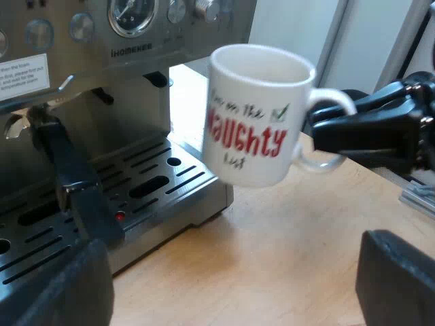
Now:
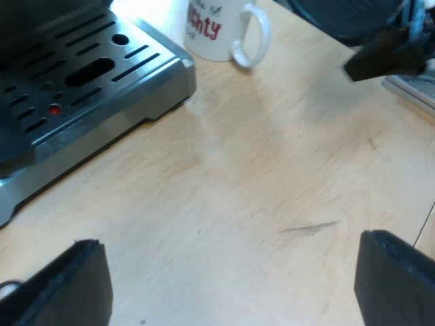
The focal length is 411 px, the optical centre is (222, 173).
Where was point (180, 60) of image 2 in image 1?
[219, 178]
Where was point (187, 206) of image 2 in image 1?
[224, 303]
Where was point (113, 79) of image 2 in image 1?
[166, 192]
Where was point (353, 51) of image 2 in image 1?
[371, 172]
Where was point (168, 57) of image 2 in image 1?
[210, 175]
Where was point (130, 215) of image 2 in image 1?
[173, 309]
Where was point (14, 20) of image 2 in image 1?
[94, 146]
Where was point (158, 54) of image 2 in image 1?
[203, 173]
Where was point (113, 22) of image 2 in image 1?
[169, 148]
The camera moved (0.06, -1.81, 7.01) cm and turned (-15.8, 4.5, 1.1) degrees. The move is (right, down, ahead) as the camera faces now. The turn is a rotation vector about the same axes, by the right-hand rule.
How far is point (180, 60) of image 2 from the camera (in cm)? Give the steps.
Match in image 1: (219, 178)
Lens distortion: small
Corrected for the turn = (219, 178) rotated by (15.8, -4.5, -1.1) degrees = (185, 62)
Shift in x = 185 - 180 = 5 px, too small to triangulate
Depth ≈ 43.1 cm
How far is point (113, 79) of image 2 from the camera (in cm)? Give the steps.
Match in image 1: (166, 192)
Lens distortion: small
Corrected for the turn = (166, 192) rotated by (15.8, -4.5, -1.1) degrees = (130, 78)
Shift in x = 130 - 113 = 17 px
Pixels from centre = 130 - 222 = -92 px
Depth = (focal length · move right - pixels from centre · move ahead) / shift = (411 · 0.06 - (-92) · 7.01) / 17 = (24.66 - (-644.92)) / 17 = 669.58 / 17 = 39.4 cm
